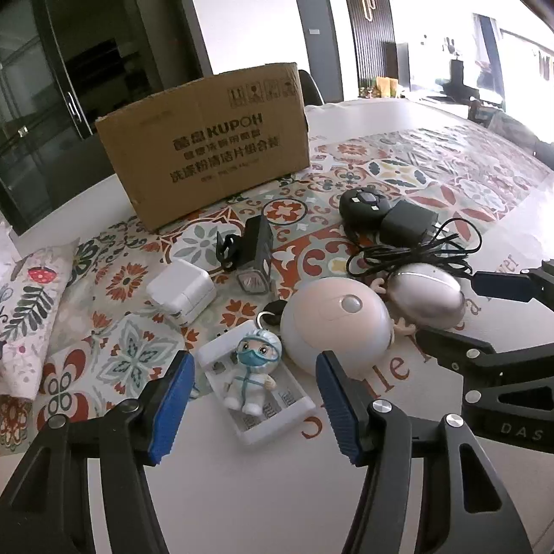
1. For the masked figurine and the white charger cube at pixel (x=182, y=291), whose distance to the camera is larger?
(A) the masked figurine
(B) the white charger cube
B
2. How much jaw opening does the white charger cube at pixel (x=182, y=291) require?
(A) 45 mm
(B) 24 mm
A
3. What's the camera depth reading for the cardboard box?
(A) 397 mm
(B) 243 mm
B
